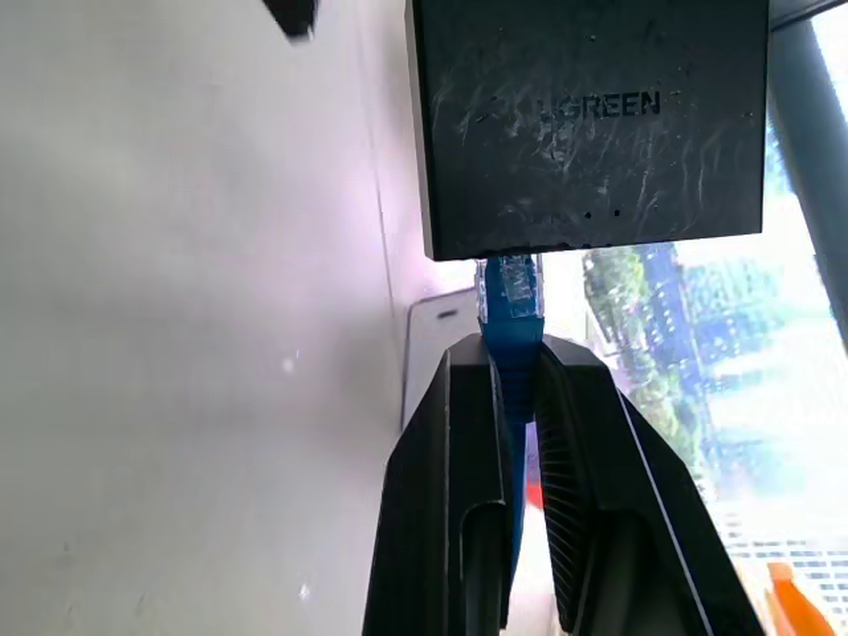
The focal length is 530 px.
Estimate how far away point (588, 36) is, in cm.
7.1
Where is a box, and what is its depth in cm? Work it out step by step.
Pixel: (588, 119)
Opposite edges: (415, 130), (763, 130)
Apparent size = 763 - 415 = 348 px
Actual size ≈ 5.0 cm
Distance from the camera = focal length × actual size / apparent size = 530 × 5.0 / 348 = 7.6 cm
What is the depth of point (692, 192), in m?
0.076
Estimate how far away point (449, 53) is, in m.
0.072
